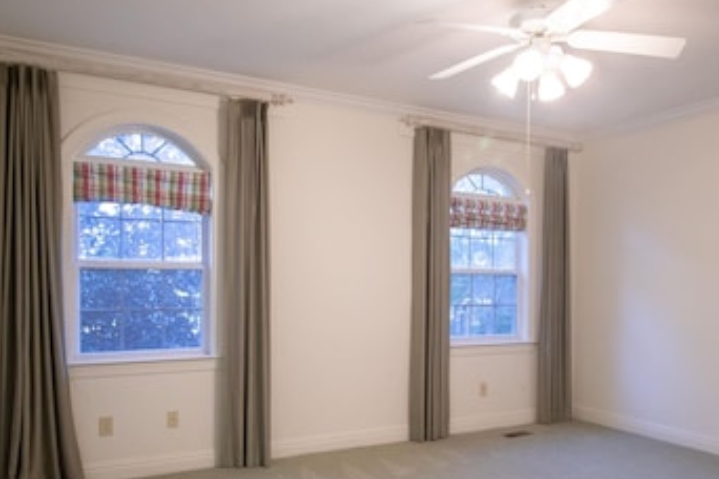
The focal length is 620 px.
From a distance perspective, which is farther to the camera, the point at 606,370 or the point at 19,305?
the point at 606,370

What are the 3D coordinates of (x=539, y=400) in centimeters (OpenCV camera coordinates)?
(158, 141, 518)

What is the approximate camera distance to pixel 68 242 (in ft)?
12.5

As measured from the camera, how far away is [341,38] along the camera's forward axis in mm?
3531

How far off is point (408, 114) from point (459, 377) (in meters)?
2.12

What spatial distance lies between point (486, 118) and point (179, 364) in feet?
9.92

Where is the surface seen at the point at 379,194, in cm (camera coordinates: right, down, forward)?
(16, -33, 469)

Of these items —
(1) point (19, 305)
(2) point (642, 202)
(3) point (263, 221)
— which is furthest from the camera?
(2) point (642, 202)

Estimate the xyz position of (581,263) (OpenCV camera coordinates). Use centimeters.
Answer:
(201, 23, 545)

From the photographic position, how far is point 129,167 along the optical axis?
13.1ft

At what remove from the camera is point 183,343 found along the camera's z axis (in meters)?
4.16

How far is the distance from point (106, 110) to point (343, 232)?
1.70 meters

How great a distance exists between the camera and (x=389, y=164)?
15.6 feet

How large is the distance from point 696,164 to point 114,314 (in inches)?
167

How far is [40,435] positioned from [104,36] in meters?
2.25

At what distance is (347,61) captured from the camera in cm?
388

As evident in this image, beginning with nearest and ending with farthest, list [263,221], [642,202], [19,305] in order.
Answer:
[19,305] < [263,221] < [642,202]

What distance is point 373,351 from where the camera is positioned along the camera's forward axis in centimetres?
458

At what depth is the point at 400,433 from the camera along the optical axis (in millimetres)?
4616

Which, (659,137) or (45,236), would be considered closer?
(45,236)

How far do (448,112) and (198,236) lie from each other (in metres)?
2.14

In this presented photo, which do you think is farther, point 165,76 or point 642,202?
point 642,202

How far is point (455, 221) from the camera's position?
5042 millimetres
